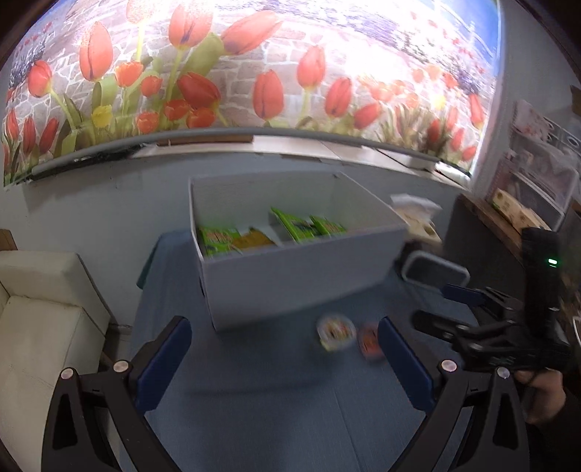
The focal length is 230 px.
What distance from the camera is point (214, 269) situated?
19.6 cm

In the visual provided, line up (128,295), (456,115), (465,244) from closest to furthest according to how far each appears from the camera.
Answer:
(456,115) → (128,295) → (465,244)

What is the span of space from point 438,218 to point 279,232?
1.897ft

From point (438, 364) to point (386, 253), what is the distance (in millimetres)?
268

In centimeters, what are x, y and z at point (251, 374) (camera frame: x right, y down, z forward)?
(-4.4, 15.4, 21.8)

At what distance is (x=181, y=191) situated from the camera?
1.504 feet

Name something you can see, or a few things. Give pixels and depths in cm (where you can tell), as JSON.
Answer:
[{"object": "yellow pack", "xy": [253, 239], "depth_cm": 35.9}, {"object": "white sofa", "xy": [35, 328]}, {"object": "clear jelly cup", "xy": [334, 332]}, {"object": "red jelly cup", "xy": [369, 341], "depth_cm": 26.4}, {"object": "white box", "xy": [300, 276], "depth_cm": 25.6}]

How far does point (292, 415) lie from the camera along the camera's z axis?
7.20 inches

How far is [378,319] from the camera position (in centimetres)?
30.5

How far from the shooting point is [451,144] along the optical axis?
549 millimetres

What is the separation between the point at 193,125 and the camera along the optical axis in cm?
36.2

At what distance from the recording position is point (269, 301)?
261mm

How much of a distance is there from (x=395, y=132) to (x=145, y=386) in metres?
0.619

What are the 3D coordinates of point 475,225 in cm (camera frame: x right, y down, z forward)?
(78.2, -6.3, 72.5)

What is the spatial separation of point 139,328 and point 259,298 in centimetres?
17.2

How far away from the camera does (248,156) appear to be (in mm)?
452

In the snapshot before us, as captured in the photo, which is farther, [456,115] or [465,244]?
[465,244]

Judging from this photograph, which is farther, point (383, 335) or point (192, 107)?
point (192, 107)
